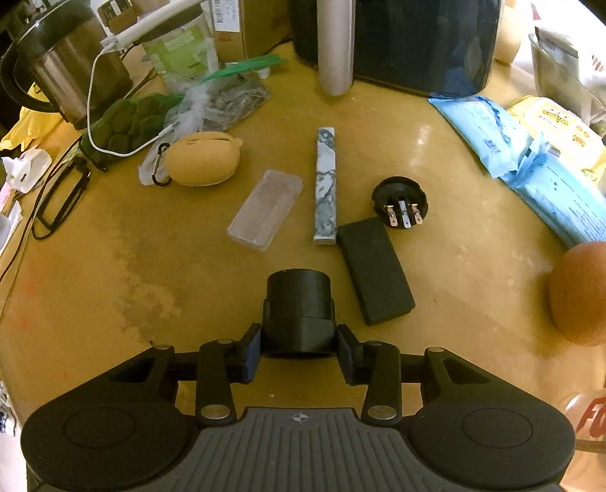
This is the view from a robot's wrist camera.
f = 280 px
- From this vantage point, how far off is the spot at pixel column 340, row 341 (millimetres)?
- About 116 millimetres.
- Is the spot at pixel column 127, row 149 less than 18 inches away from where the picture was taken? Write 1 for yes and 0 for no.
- 1
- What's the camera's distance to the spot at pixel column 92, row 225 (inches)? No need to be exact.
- About 10 inches.
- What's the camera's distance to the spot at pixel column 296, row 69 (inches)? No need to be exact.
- About 12 inches.
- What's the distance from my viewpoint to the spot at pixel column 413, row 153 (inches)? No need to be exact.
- About 9 inches.
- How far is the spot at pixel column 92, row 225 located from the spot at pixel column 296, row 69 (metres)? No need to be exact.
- About 0.31 metres.
